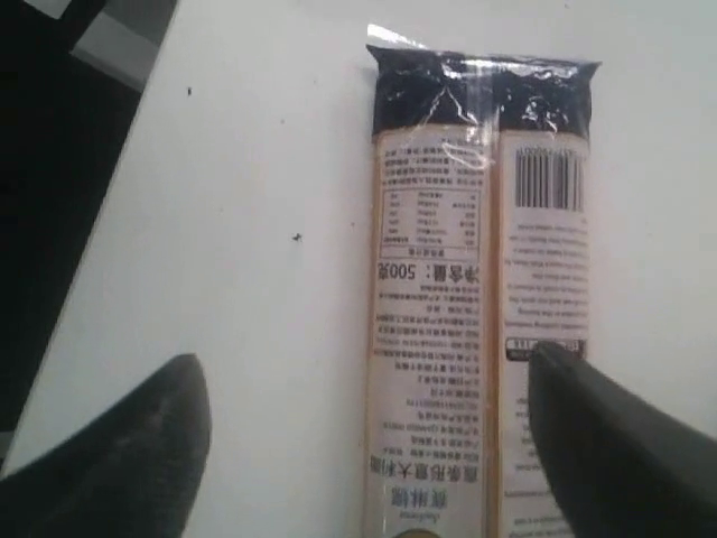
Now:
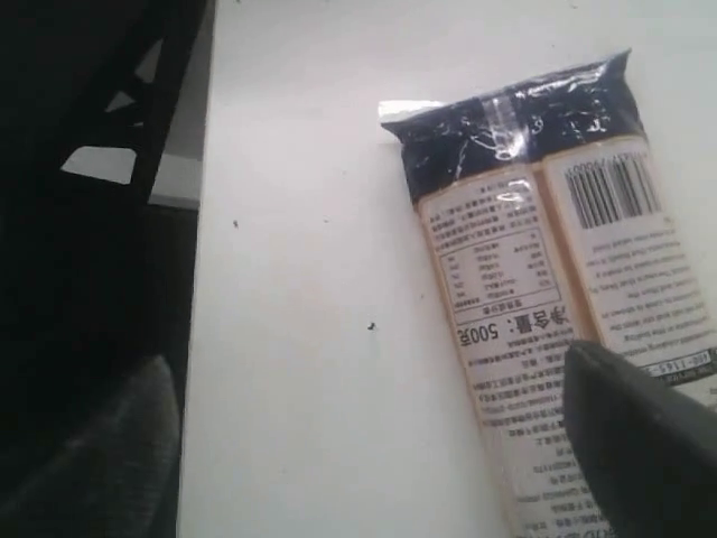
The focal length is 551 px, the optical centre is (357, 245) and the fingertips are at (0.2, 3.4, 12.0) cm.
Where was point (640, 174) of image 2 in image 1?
[576, 173]
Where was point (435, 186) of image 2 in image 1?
[399, 123]
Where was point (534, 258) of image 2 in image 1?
[468, 218]
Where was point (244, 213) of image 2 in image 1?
[200, 84]
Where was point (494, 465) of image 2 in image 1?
[371, 390]
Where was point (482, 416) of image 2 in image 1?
[375, 344]
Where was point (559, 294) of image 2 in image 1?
[478, 256]
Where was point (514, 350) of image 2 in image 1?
[424, 293]
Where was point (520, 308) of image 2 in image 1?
[441, 258]
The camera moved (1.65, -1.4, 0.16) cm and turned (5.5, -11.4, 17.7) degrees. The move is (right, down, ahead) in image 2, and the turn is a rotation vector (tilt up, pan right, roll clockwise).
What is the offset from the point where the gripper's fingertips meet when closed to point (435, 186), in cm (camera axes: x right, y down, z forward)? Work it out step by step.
Same point in image 1: (399, 123)
Lens distortion: small
Corrected for the turn = (399, 123) rotated by (-5.5, 11.4, -17.7) degrees = (477, 150)
Shift in x = 477 − 435 = 42 px
Pixels from centre = 477 − 357 = 120 px
Depth = (focal length × move right − pixels from centre × move ahead) / shift = (551 × 1.65 − 120 × 0.16) / 42 = (909.15 − 19.2) / 42 = 889.95 / 42 = 21.2 cm
Right of the camera = (x − centre x) × depth / focal length = (435 − 357) × 21.2 / 551 = 3.0 cm
Down from the camera = (y − centre y) × depth / focal length = (186 − 245) × 21.2 / 551 = -2.3 cm
From the fingertips = (right, down, depth) − fingertips = (3.0, -2.3, 21.2) − (0.2, 3.4, 12.0) = (2.8, -5.7, 9.2) cm
Would closing now pinch that exact spot? no
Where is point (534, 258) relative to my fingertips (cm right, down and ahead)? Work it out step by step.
Same point in image 1: (468, 218)
Lens distortion: small
Corrected for the turn = (468, 218) rotated by (-5.5, 11.4, -17.7) degrees = (580, 218)
Shift in x = 580 − 534 = 46 px
Pixels from centre = 580 − 357 = 223 px
Depth = (focal length × move right − pixels from centre × move ahead) / shift = (551 × 1.65 − 223 × 0.16) / 46 = (909.15 − 35.68) / 46 = 873.47 / 46 = 19.0 cm
Right of the camera = (x − centre x) × depth / focal length = (534 − 357) × 19.0 / 551 = 6.1 cm
Down from the camera = (y − centre y) × depth / focal length = (258 − 245) × 19.0 / 551 = 0.4 cm
From the fingertips = (right, down, depth) − fingertips = (6.1, 0.4, 19.0) − (0.2, 3.4, 12.0) = (5.9, -3.0, 7.0) cm
Would closing now pinch that exact spot? no
